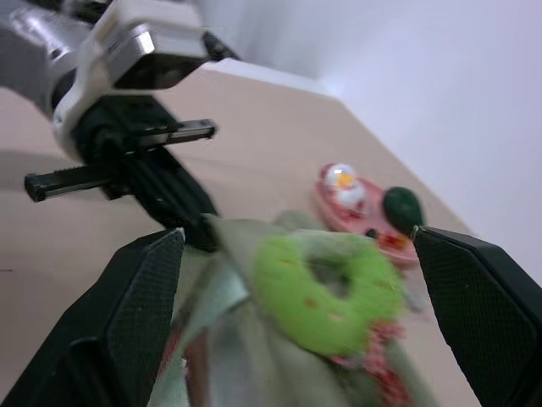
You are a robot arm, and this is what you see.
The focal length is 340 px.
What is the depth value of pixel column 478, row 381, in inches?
2.9

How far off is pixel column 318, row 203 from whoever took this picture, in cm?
47.2

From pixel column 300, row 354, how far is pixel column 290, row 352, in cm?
0.4

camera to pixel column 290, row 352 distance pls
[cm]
13.5

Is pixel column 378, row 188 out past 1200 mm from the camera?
nope

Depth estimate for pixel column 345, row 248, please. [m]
0.156

